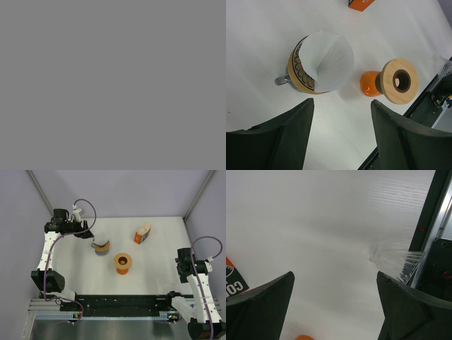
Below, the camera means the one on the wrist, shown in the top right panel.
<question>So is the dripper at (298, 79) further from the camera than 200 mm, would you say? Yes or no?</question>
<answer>yes</answer>
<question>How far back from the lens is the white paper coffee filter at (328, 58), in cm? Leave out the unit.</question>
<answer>29.4</answer>
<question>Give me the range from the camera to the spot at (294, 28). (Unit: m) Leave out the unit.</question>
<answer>0.395</answer>
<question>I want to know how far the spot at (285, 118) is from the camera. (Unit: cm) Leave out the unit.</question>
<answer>9.1</answer>
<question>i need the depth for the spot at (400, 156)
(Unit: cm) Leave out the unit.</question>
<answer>7.4</answer>
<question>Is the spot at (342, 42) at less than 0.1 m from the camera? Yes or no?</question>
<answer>no</answer>
